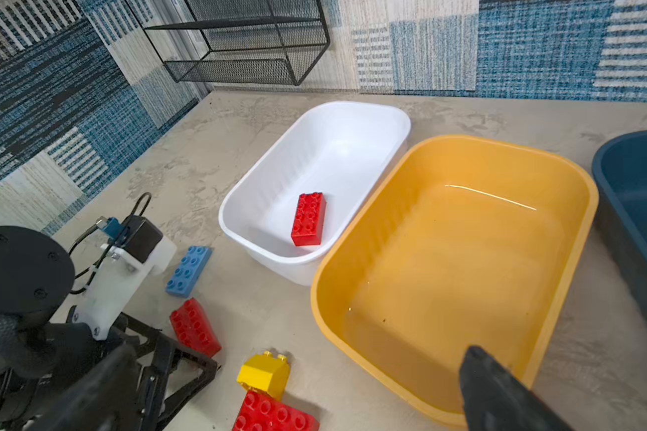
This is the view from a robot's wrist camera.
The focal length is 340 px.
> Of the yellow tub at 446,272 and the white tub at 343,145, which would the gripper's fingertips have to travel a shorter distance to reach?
The yellow tub.
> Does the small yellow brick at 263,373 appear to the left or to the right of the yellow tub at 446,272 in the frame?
Left.
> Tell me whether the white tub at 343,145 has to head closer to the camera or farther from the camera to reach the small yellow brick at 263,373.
Closer.
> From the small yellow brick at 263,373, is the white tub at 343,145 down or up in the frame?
Up.
